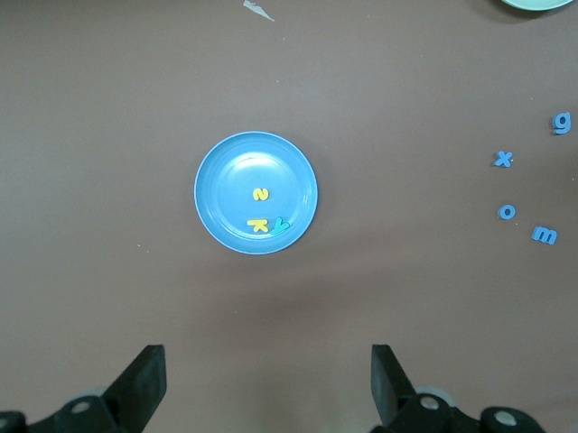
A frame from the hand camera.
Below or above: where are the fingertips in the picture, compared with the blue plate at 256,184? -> below
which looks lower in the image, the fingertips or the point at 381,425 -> the point at 381,425
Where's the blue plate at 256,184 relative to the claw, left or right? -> left
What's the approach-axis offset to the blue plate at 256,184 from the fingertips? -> 42.0 centimetres
